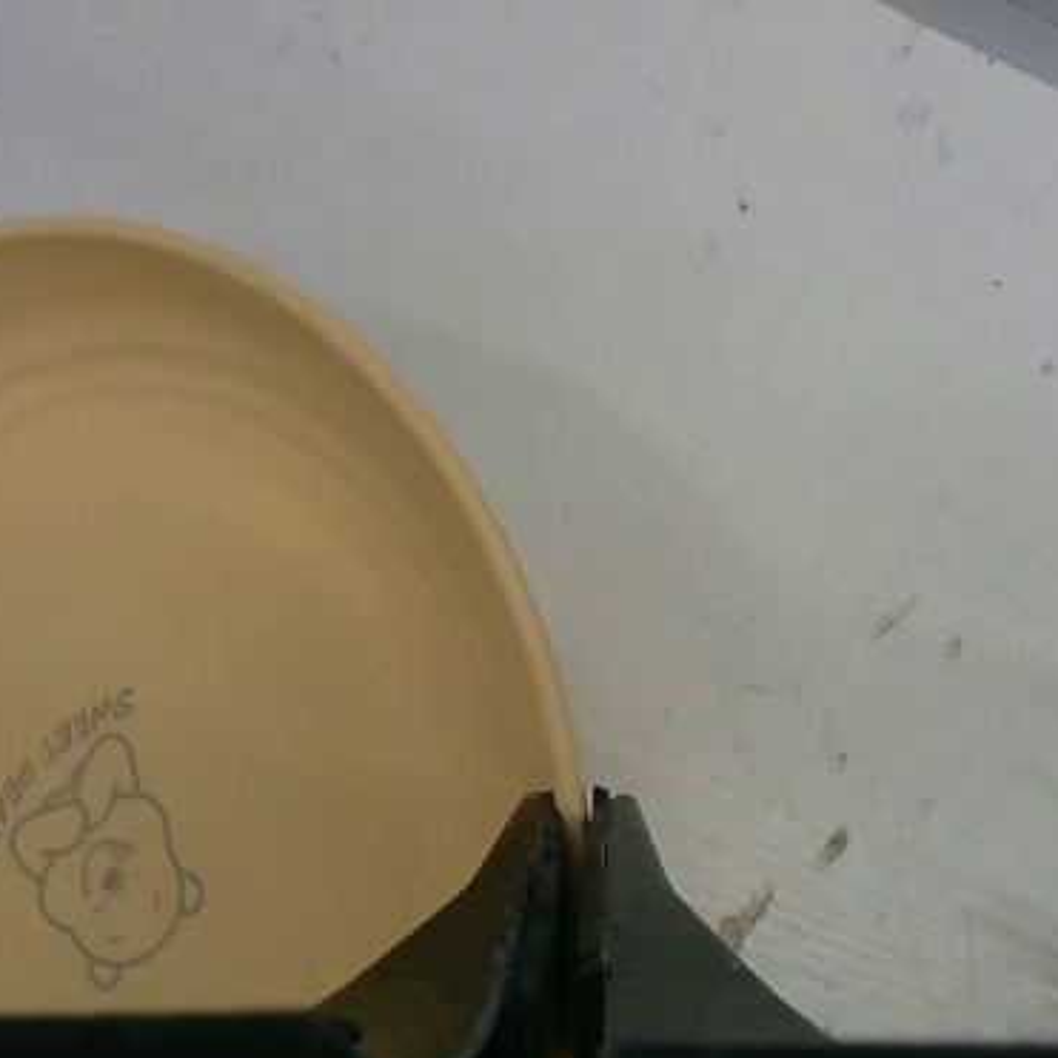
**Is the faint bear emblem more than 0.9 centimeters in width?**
Yep.

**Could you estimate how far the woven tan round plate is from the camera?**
16.9 centimeters.

